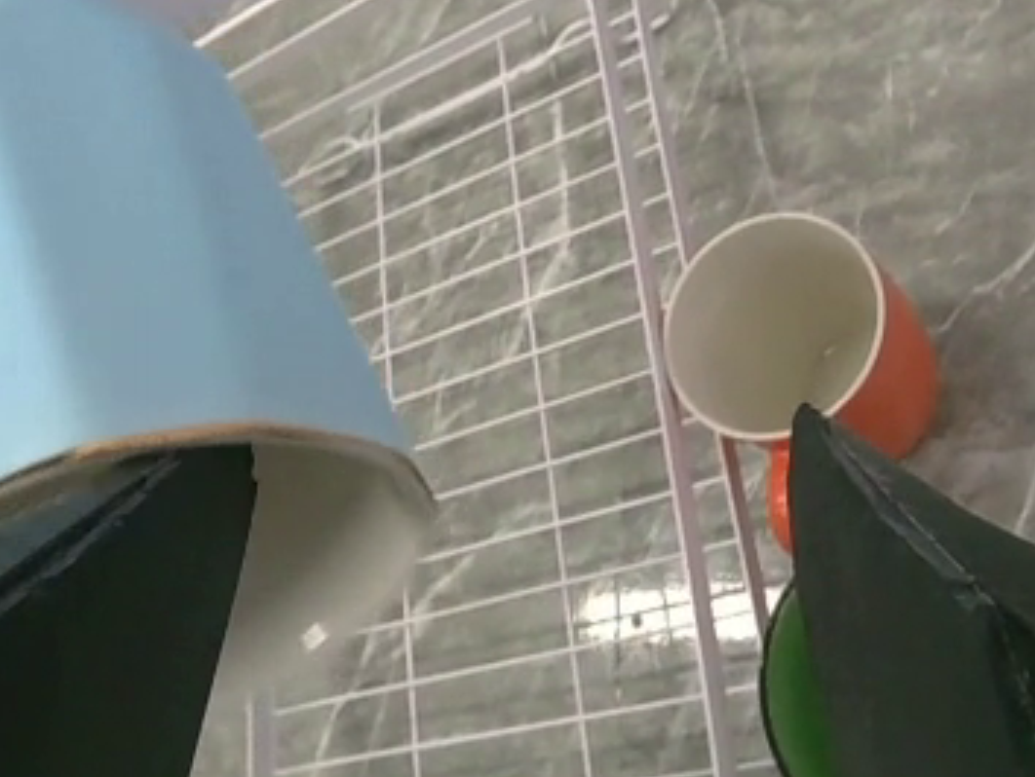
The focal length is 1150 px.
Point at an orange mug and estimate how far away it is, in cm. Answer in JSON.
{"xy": [787, 319], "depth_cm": 44.9}
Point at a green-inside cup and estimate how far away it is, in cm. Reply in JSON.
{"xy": [787, 684], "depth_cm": 34.9}
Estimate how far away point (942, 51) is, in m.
0.51
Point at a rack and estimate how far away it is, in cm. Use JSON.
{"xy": [548, 722], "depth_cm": 50.6}
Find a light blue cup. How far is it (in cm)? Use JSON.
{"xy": [48, 270], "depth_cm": 14.6}
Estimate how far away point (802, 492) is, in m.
0.14
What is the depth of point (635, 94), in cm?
59.8
